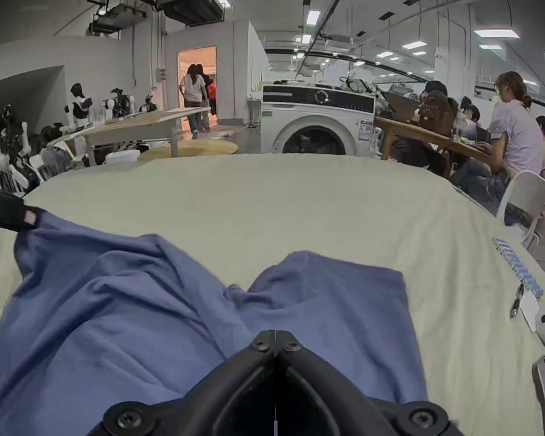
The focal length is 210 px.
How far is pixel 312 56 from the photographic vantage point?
222.56 inches

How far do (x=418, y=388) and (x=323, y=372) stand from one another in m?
0.154

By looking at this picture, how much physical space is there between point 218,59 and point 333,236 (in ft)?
20.215

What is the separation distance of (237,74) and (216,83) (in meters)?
0.621

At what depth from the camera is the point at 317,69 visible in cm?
589.9

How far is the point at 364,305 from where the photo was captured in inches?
7.92

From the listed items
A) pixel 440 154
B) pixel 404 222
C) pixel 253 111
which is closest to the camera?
pixel 404 222

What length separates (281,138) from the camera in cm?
105.0

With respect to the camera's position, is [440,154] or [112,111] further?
[112,111]

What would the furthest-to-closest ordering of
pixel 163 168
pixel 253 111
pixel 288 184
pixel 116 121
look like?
pixel 253 111 > pixel 116 121 > pixel 163 168 > pixel 288 184

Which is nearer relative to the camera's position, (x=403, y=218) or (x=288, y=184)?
(x=403, y=218)

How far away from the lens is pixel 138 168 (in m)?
0.673

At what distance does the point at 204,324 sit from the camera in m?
0.167

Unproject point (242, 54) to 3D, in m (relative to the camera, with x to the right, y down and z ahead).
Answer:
(-0.774, -4.276, 4.457)

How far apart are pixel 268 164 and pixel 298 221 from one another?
34.1 cm

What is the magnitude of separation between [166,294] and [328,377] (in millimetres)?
194

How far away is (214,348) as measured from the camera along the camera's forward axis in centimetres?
15.2

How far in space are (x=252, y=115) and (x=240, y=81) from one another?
1.015 meters

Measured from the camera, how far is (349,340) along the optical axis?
0.171 m

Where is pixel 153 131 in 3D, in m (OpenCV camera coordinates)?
(-0.573, -0.430, 0.876)

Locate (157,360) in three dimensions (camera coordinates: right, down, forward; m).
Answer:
(-0.100, 0.119, 0.136)

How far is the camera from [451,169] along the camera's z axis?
150.1 centimetres

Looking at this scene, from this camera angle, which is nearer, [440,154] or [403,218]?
[403,218]
